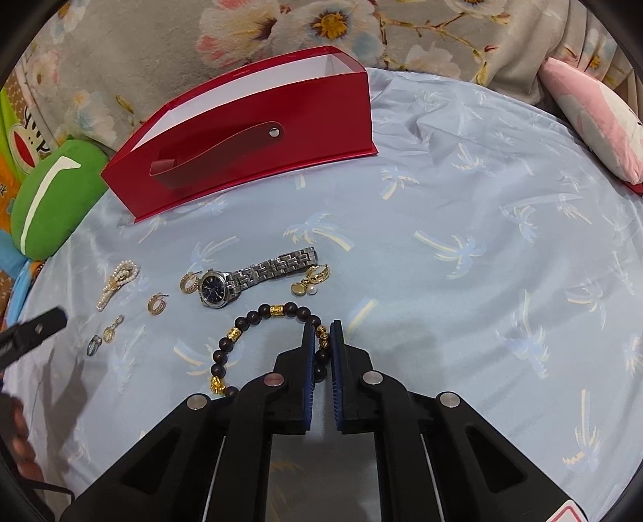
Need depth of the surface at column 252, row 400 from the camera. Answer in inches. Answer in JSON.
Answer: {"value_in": 2.5}
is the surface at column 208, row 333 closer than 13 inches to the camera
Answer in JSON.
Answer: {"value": true}
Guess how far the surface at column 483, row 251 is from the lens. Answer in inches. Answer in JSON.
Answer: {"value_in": 5.7}
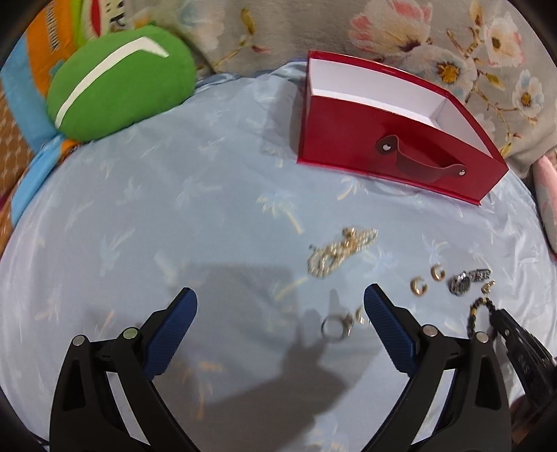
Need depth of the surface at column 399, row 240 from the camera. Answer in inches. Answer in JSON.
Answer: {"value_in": 7.5}
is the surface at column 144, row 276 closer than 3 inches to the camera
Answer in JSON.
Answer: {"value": false}
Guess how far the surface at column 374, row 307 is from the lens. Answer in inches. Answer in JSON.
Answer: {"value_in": 3.8}
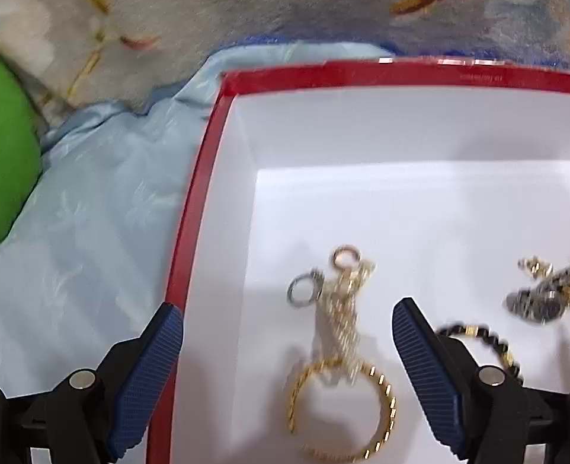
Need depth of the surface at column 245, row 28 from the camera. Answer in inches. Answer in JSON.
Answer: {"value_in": 11.6}
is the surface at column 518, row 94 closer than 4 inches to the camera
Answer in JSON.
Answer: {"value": false}
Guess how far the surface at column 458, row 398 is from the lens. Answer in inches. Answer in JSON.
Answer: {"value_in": 2.7}
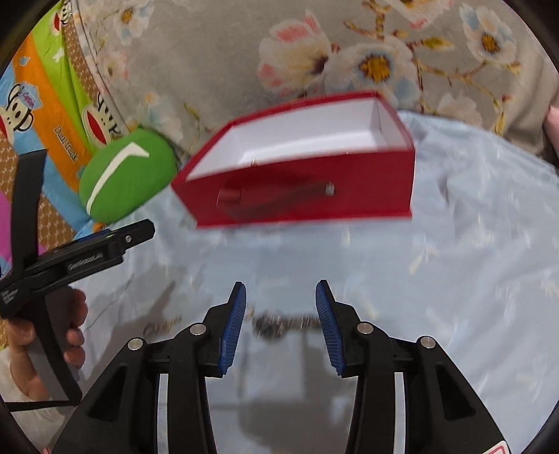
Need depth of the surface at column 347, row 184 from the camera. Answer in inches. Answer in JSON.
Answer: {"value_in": 8.7}
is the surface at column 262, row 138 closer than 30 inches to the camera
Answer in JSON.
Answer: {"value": true}
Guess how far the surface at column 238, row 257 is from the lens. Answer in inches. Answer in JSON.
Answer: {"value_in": 10.4}
